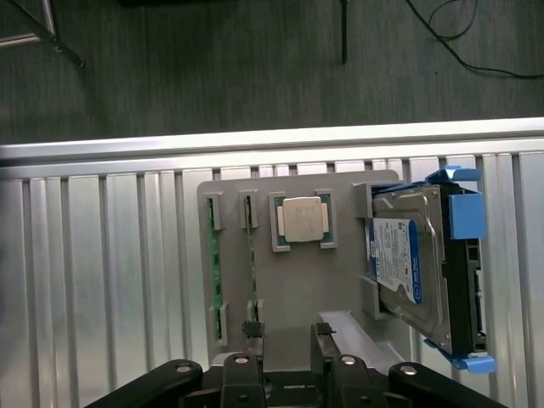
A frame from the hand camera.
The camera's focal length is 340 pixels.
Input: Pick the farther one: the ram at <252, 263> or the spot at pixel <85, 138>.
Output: spot at pixel <85, 138>
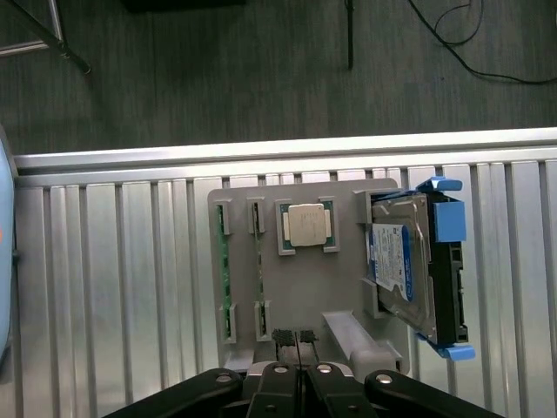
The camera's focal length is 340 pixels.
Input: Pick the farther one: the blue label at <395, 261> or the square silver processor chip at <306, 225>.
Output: square silver processor chip
